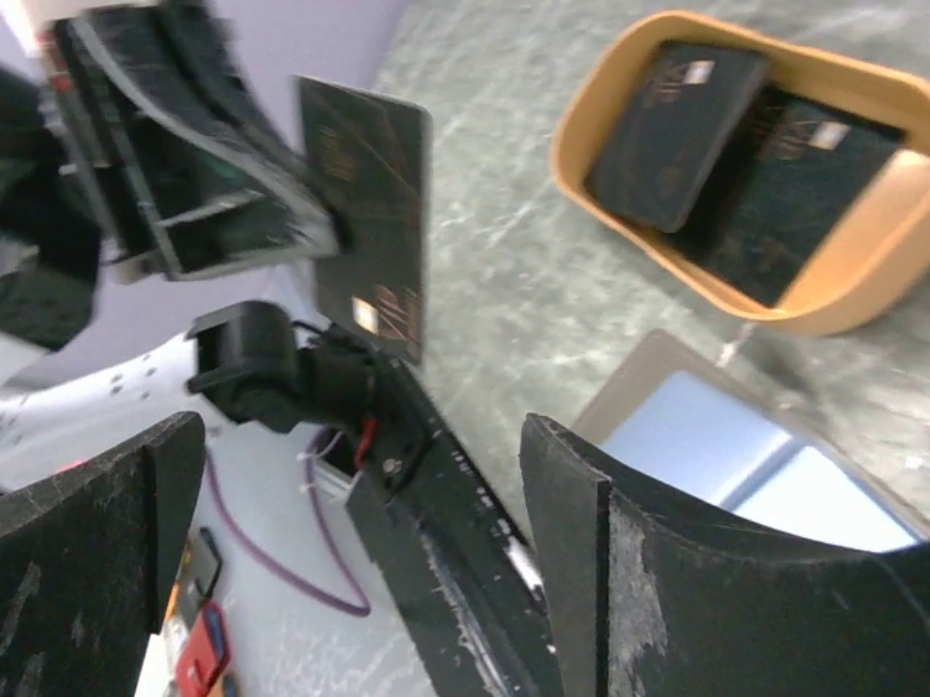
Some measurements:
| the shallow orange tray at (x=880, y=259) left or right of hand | right |
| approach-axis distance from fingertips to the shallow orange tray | 8 cm |
